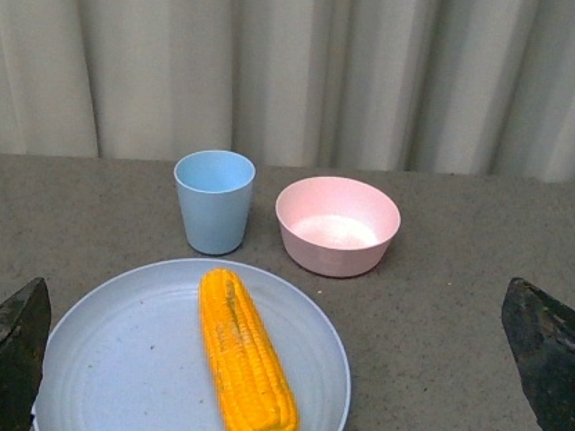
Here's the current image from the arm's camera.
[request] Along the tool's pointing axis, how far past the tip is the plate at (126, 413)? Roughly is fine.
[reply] Roughly 0.18 metres
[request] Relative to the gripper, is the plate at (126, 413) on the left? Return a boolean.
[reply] True
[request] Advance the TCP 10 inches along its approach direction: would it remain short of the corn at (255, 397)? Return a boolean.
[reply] False
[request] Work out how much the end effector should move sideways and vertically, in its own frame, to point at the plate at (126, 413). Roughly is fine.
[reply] 0.08 metres left, then 0.28 metres down
